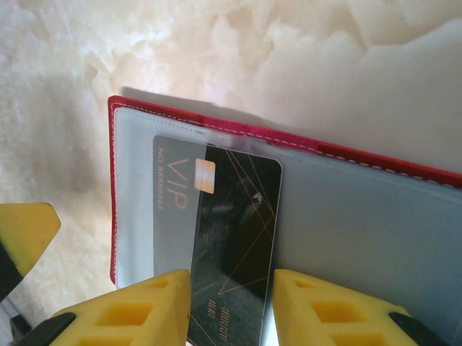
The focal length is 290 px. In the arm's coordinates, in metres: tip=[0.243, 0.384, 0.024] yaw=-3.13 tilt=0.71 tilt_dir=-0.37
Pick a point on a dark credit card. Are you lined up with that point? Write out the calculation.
Dark credit card: pixel (234, 209)
Going straight down, the gripper lands at: (247, 272)
Offset right in the picture ≈ -0.006 m
Offset up in the picture ≈ 0.022 m
Picture right, in the arm's axes = (cos(yaw), sin(yaw)) = (cos(-3.13), sin(-3.13)) = (-1.000, -0.012)
Picture up, in the arm's axes = (-sin(yaw), cos(yaw)) = (0.012, -1.000)
Move = offset right · picture right + offset up · picture up = -0.006 · (-1.000, -0.012) + 0.022 · (0.012, -1.000) = (0.006, -0.022) m
Target = tip + move = (0.243, 0.384) + (0.006, -0.022) = (0.249, 0.362) m
Distance to move = √(0.006² + (-0.022)²) = 0.023 m
Lined up (within 0.02 m)? 0.023 ≥ 0.02, so no
